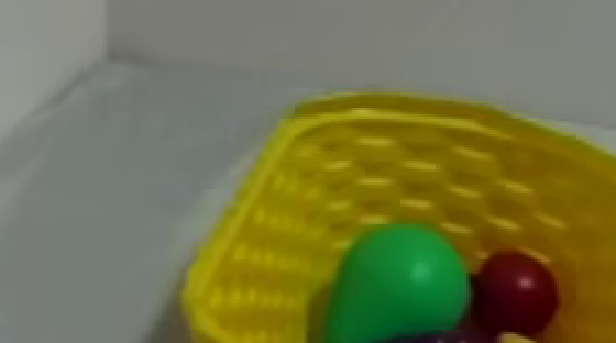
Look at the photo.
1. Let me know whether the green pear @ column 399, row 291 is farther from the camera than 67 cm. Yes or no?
No
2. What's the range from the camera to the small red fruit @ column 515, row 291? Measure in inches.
Around 16.9 in
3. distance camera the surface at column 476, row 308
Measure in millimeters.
Around 440 mm
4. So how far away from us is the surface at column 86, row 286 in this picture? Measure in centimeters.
Around 49.0 cm
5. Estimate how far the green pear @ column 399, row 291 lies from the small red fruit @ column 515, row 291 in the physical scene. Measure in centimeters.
Around 6.8 cm
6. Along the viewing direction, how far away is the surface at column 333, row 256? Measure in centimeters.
Around 46.6 cm
